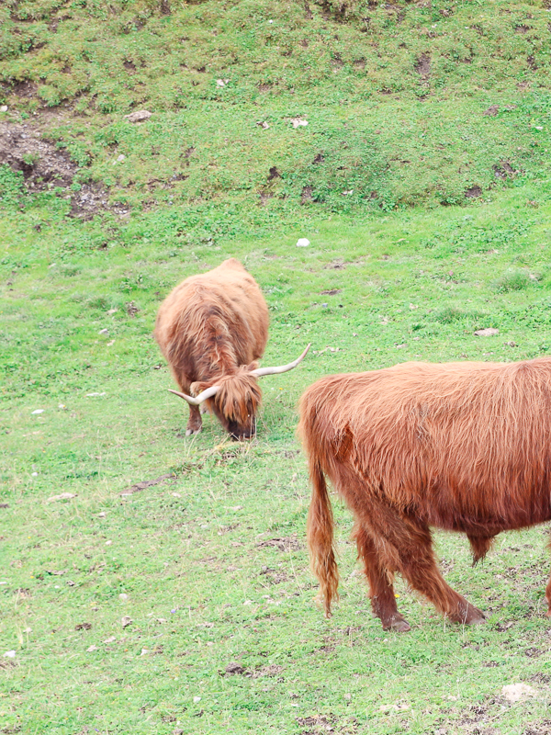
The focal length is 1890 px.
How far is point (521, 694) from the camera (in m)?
9.656
